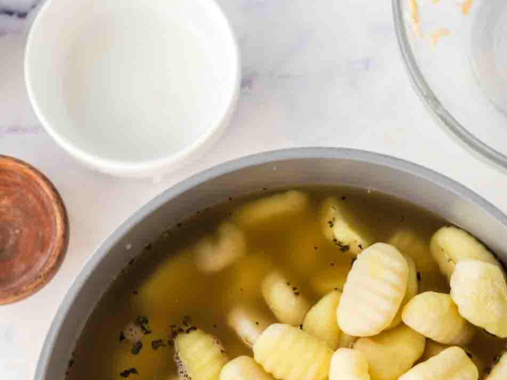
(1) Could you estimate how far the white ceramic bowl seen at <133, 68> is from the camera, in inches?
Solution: 29.1 in
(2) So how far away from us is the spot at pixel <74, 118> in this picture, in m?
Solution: 0.732 m
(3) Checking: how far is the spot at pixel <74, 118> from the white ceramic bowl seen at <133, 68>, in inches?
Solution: 1.4 in
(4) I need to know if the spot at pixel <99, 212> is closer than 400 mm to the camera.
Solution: no
